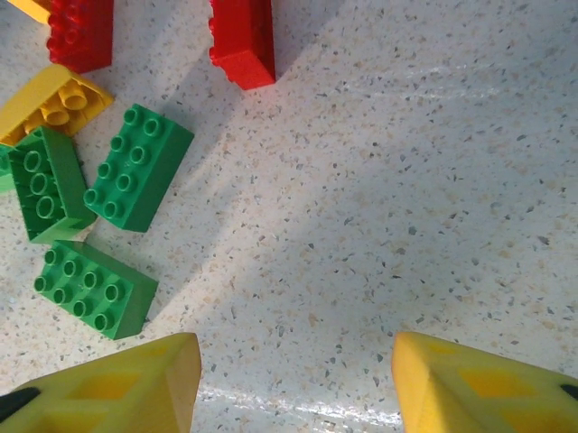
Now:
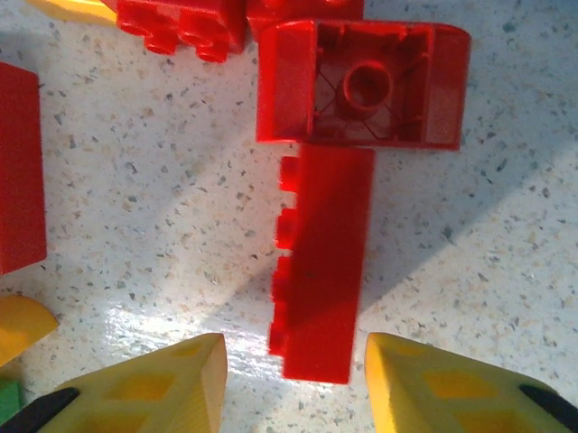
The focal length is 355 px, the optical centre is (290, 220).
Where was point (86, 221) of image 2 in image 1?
[131, 39]
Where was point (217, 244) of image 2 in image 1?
[193, 28]
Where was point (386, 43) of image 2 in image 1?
out of view
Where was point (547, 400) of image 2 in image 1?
on the gripper
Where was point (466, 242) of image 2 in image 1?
out of view
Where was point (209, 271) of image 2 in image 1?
[190, 44]
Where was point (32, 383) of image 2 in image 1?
[99, 141]
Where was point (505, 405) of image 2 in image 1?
on the gripper
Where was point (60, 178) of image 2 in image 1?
[121, 22]
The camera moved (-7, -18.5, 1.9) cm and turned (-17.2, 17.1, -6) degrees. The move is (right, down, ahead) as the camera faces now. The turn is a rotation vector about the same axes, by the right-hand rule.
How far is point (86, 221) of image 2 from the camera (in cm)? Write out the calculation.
Match in image 1: (131, 39)
Lens distortion: small
Without the rotation = (131, 39) rotated by (17.2, -17.1, 6) degrees = (-60, -236)
Disparity in y = -236 - 221 = -457 px
Pixels from centre = -236 - 220 = -456 px
Depth = (focal length * move down - pixels from centre * move ahead) / disparity = (355 * (-18.5) - (-456) * 1.9) / (-457) = (-6567.5 - (-866.4)) / (-457) = -5701.1 / (-457) = 12.5 cm
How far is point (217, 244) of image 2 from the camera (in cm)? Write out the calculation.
Match in image 1: (193, 28)
Lens distortion: small
Without the rotation = (193, 28) rotated by (17.2, -17.1, 6) degrees = (53, -217)
Disparity in y = -217 - 244 = -461 px
Pixels from centre = -217 - 220 = -437 px
Depth = (focal length * move down - pixels from centre * move ahead) / disparity = (355 * (-18.5) - (-437) * 1.9) / (-461) = (-6567.5 - (-830.3)) / (-461) = -5737.2 / (-461) = 12.4 cm
